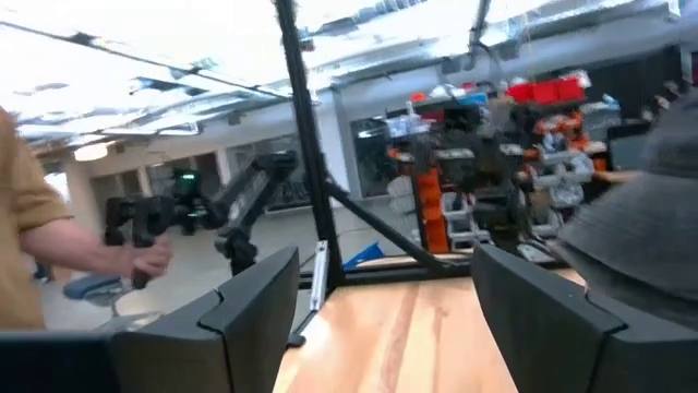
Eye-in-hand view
Q: Do you think the dark cap at (644, 230) or the wood table at (404, 344) is closer to the camera?
A: The dark cap.
Q: Could you estimate how far the point at (612, 170) is from the camera? [cm]
A: 211.4 cm.
Q: The point at (153, 268) is how far from the camera? [cm]
A: 51.1 cm.
Q: For my depth test, please say which of the point at (432, 225) and the point at (301, 329) is the farther object.
A: The point at (432, 225).
